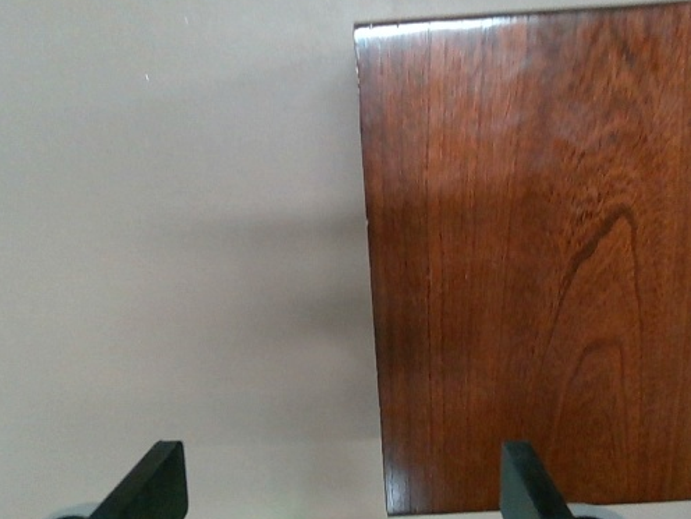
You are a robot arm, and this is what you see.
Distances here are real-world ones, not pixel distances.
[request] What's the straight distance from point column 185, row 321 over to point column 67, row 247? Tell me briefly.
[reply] Estimated: 0.143 m.
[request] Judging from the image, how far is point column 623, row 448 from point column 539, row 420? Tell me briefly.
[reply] I'd say 0.067 m.
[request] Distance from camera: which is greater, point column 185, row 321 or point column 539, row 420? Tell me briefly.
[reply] Point column 185, row 321 is further.
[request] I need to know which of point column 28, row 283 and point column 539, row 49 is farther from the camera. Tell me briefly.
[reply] It would be point column 28, row 283.
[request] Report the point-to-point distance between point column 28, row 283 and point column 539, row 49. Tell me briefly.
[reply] I get 0.550 m.
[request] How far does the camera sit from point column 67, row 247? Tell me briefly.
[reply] 0.569 m.
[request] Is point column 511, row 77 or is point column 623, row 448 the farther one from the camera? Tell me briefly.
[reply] Point column 623, row 448 is further away.
